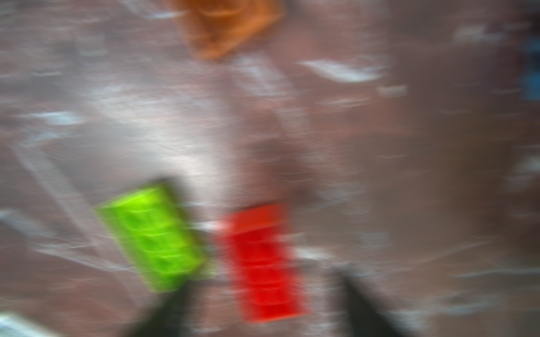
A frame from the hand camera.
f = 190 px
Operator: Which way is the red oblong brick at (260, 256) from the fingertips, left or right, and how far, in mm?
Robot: left: 4 mm
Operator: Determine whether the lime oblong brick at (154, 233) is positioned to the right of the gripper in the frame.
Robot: no
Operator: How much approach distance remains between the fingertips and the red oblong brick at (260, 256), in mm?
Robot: about 12 mm
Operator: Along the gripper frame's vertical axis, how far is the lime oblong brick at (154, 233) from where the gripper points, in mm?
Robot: up: 3 mm
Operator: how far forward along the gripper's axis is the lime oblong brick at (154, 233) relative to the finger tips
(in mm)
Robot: about 22 mm
